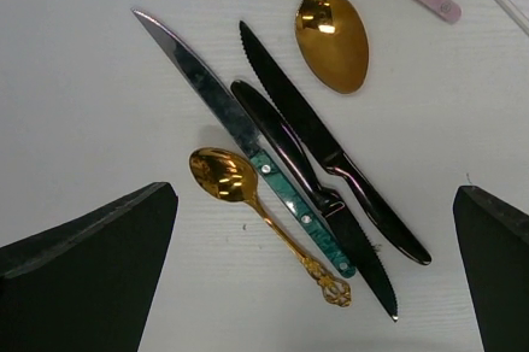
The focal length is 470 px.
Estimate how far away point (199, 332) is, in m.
0.359
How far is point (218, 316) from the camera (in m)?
0.356
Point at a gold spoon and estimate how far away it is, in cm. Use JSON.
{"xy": [330, 31], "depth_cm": 28.5}
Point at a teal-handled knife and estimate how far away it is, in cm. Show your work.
Position in the image: (197, 72)
Endpoints: (156, 19), (354, 273)
Size in the image = √((354 - 156)² + (273 - 19)²) = 322 px
True size ≈ 22.1 cm
Distance = focal length × true size / size in the image = 470 × 22.1 / 322 = 32.3 cm
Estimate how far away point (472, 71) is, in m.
0.319
